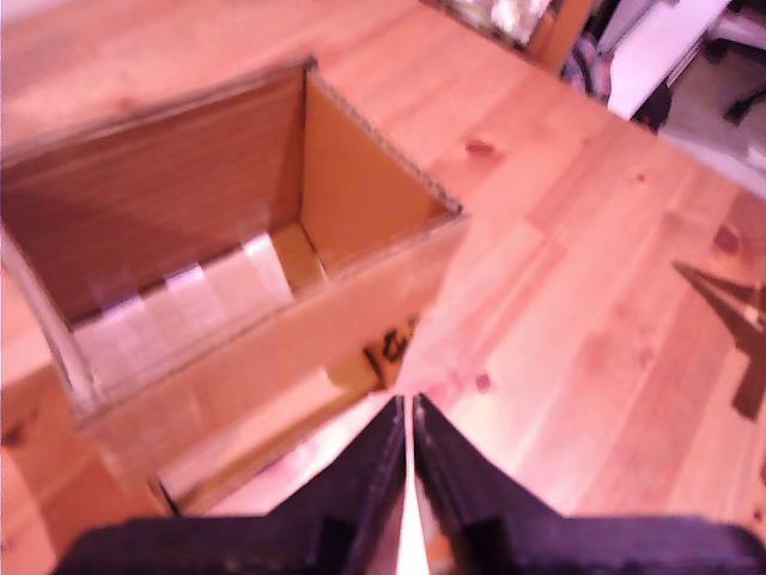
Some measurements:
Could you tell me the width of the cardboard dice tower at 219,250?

That'd be about 5.6 inches.

